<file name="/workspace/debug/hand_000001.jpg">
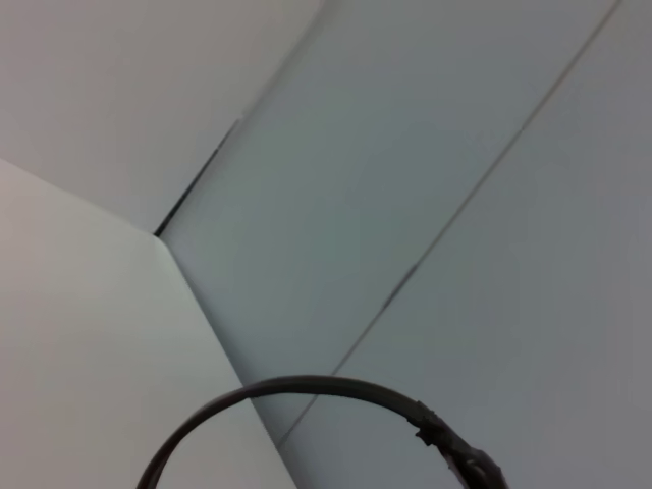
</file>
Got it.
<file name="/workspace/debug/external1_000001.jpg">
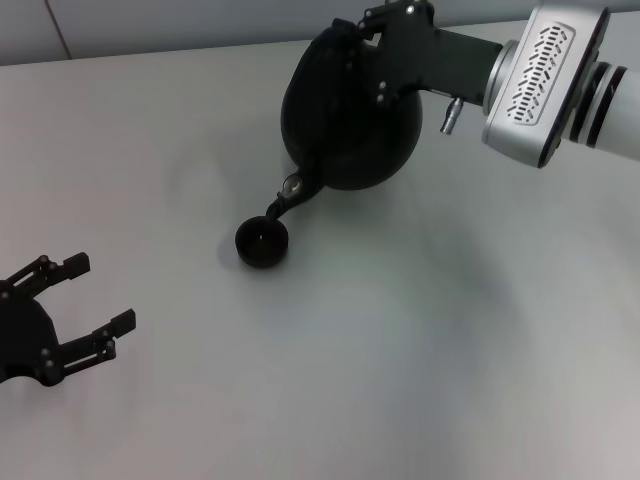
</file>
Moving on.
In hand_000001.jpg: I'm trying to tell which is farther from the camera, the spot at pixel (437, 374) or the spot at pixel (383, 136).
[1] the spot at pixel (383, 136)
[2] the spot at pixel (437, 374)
1

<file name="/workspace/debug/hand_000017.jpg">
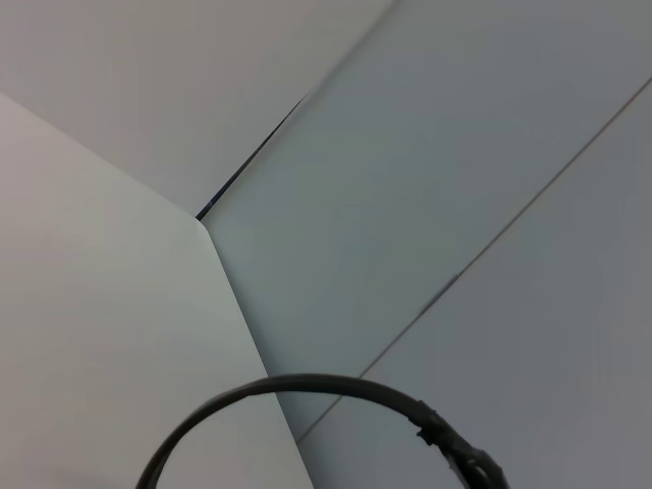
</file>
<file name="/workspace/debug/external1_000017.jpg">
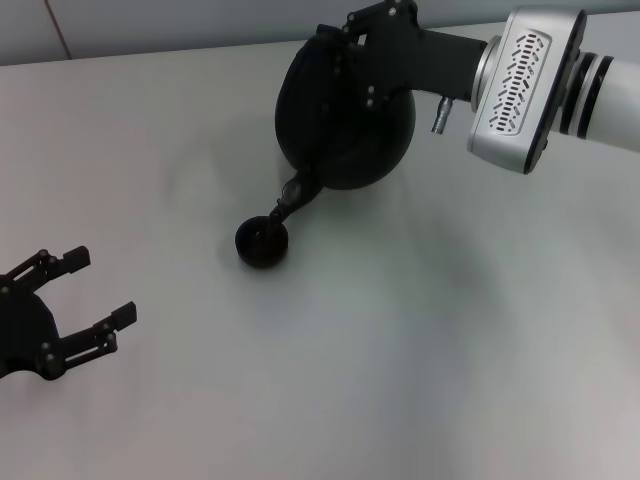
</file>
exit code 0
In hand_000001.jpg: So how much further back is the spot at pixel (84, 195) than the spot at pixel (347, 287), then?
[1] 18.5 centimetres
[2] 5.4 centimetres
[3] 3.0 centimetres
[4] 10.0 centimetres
1

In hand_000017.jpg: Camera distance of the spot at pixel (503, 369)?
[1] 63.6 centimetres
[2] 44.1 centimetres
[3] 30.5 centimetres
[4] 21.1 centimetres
2

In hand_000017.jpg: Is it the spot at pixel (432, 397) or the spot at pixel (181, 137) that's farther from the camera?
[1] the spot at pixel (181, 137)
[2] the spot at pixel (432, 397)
1

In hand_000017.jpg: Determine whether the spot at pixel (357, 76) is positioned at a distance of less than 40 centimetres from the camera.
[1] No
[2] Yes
1

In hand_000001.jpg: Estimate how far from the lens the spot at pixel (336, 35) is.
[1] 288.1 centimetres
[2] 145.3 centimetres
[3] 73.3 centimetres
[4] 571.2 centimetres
3

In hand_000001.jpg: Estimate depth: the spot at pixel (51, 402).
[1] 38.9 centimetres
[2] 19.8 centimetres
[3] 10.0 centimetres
1

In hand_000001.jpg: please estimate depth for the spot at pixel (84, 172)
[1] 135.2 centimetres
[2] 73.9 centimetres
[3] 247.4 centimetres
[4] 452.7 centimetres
2

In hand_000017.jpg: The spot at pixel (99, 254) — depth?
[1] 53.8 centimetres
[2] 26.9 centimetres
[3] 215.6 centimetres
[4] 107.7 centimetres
1

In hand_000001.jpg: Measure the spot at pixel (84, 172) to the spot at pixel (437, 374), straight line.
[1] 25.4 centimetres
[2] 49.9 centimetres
2

